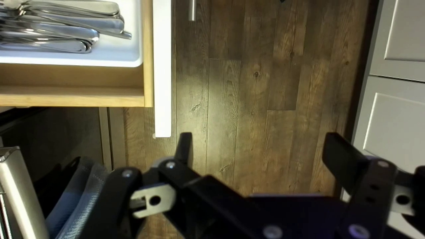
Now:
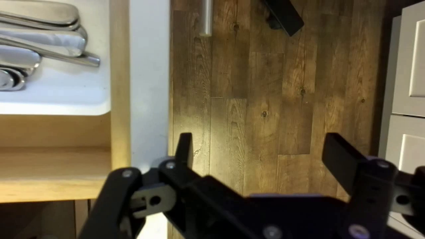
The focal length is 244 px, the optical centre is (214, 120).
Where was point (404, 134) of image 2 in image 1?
[376, 93]
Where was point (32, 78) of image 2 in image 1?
[94, 46]
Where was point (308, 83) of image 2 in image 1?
[298, 47]
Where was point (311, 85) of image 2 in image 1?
[300, 48]
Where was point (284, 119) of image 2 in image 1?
[274, 79]
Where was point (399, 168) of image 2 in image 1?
[369, 122]
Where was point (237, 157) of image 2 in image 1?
[231, 112]
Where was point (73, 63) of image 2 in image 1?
[117, 37]
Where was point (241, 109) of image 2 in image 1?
[236, 70]
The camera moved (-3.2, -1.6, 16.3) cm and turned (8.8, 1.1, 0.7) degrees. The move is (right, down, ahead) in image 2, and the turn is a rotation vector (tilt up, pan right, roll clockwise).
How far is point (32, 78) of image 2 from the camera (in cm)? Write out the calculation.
In image 1: (94, 46)
Lens distortion: small
Without the rotation = (94, 46) rotated by (-8.8, -1.1, -0.7) degrees = (92, 86)
Shift in x = 92 - 32 = 60 px
Pixels from centre = 92 - 214 = -122 px
Depth = (focal length * move right - pixels from centre * move ahead) / shift = (244 * (-3.2) - (-122) * 16.3) / 60 = (-780.8 - (-1988.6)) / 60 = 1207.8 / 60 = 20.1 cm
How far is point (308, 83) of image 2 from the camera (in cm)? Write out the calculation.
In image 1: (298, 47)
Lens distortion: small
Without the rotation = (298, 47) rotated by (-8.8, -1.1, -0.7) degrees = (289, 86)
Shift in x = 289 - 308 = -19 px
Pixels from centre = 289 - 214 = 75 px
Depth = (focal length * move right - pixels from centre * move ahead) / shift = (244 * (-3.2) - 75 * 16.3) / (-19) = (-780.8 - 1222.5) / (-19) = -2003.3 / (-19) = 105.4 cm
